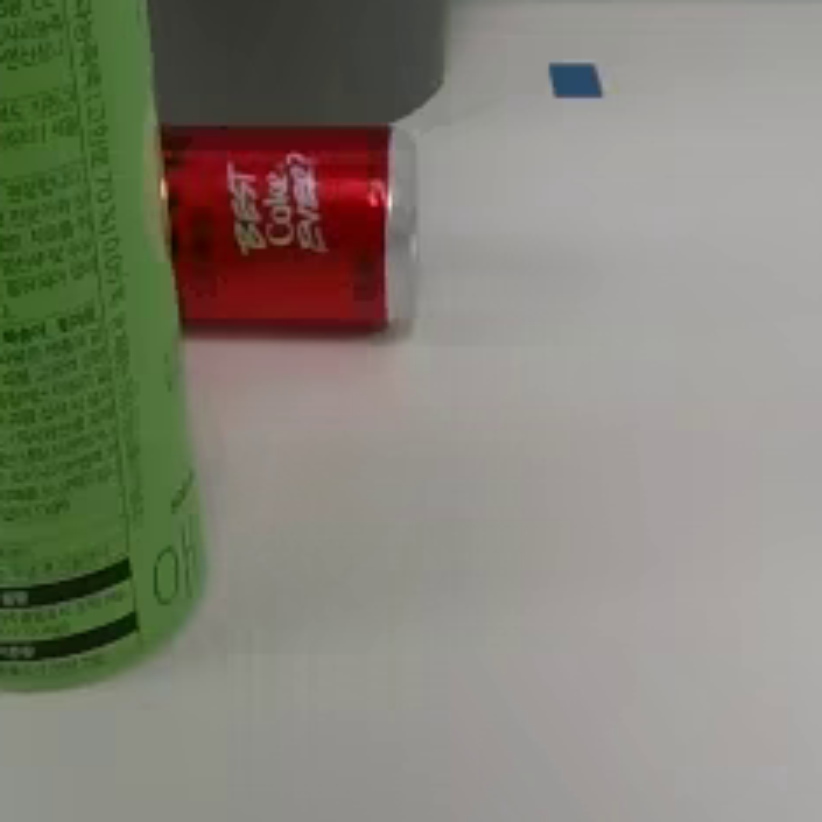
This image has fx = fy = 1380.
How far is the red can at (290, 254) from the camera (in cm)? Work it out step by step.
Real size: about 5.2 cm
Edge pixels: (290, 131), (290, 330)
Size in pixels = 330 - 131 = 199 px
Depth = focal length * real size / size in pixels = 1380 * 5.2 / 199 = 36.1 cm
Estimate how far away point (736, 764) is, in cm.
24.8
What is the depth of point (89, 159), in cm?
21.0
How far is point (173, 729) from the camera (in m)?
0.255
